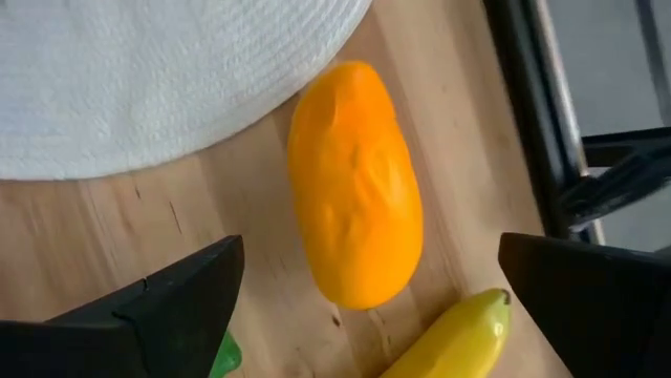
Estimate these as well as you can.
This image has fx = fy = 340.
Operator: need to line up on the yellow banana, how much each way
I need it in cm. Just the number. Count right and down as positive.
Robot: (5.0, 8.9)
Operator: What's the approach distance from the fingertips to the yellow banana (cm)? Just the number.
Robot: 4.5
